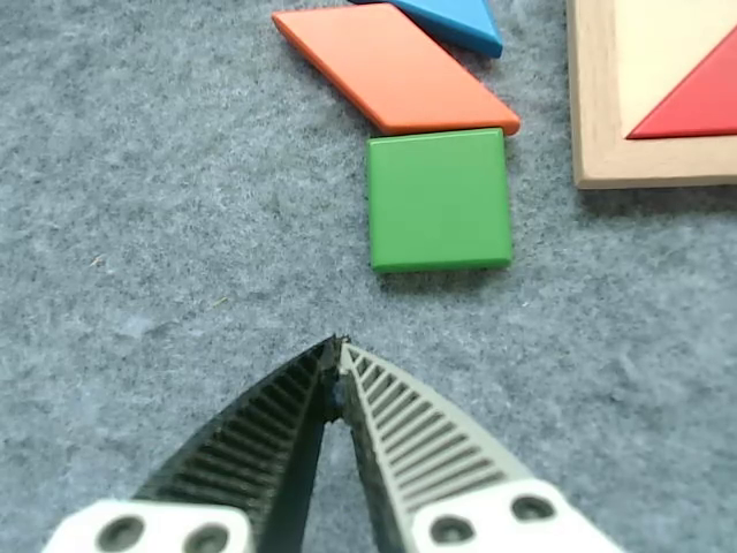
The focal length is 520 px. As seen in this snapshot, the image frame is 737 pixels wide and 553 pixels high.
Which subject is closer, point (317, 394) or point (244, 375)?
point (317, 394)

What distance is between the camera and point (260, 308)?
144 mm

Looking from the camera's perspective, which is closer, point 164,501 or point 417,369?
point 164,501

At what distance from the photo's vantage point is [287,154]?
0.149m

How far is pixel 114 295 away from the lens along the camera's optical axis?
151 millimetres

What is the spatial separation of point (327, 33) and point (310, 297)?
71 millimetres

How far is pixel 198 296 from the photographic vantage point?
0.484 feet

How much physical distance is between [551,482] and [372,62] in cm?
11.5

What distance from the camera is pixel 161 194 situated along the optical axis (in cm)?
15.3

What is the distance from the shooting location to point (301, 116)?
0.149 m

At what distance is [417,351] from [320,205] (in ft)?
0.159

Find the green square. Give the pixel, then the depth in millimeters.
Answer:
(438,201), 130 millimeters

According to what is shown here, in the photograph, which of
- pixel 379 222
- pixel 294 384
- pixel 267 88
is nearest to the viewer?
pixel 294 384

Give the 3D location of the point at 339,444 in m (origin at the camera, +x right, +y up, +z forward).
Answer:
(-0.008, -0.044, 0.137)

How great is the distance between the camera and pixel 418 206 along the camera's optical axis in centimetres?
13.0

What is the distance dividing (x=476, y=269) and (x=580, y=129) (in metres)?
0.042

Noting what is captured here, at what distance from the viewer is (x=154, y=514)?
0.073m

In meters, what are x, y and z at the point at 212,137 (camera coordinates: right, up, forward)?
(-0.046, 0.041, 0.153)
